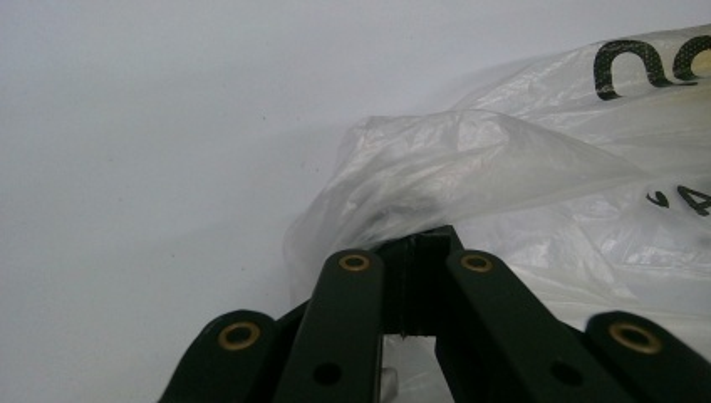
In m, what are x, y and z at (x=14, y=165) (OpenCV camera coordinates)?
(-0.099, -0.011, 0.105)

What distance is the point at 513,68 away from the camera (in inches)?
6.00

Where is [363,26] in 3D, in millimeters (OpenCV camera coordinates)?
(3, -72, 150)

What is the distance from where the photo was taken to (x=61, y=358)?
0.290ft

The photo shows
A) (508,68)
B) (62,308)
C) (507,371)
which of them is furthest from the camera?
(508,68)

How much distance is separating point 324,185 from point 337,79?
0.051 m

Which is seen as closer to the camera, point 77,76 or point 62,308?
point 62,308

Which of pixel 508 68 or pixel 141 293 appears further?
pixel 508 68

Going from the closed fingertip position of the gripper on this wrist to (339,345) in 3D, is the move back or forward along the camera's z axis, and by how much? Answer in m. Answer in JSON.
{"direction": "back", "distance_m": 0.057}

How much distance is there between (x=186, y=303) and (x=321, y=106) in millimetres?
77

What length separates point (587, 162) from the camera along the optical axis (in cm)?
11.9

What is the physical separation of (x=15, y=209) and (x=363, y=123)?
103 millimetres

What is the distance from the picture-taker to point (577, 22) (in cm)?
17.3

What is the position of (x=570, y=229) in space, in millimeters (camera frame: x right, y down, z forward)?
(63, 8, 107)

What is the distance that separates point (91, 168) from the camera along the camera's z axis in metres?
0.108

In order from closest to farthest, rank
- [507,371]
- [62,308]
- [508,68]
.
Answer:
[507,371], [62,308], [508,68]

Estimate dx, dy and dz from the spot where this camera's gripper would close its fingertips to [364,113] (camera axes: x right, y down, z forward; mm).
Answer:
(-7, -33, 18)

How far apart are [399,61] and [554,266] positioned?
94mm

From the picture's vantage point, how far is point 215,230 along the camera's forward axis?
0.350 ft

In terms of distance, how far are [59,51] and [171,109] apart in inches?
1.74

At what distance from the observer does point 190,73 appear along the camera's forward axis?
0.127m

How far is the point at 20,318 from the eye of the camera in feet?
0.298

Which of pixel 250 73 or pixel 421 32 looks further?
pixel 421 32

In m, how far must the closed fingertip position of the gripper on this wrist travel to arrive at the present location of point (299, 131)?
0.041

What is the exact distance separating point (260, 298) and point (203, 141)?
0.178 feet

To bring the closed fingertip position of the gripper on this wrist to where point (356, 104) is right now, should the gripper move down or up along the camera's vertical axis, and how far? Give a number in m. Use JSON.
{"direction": "up", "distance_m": 0.037}

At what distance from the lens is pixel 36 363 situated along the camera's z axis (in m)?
0.087
